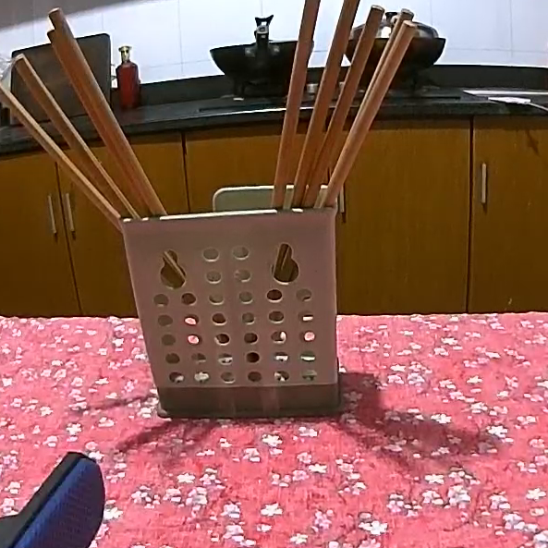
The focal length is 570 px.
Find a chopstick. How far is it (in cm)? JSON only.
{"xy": [63, 42], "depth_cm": 25.1}
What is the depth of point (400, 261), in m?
1.568
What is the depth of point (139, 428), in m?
0.368
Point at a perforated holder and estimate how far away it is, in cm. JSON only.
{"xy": [232, 287], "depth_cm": 34.5}
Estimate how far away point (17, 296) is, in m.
1.561
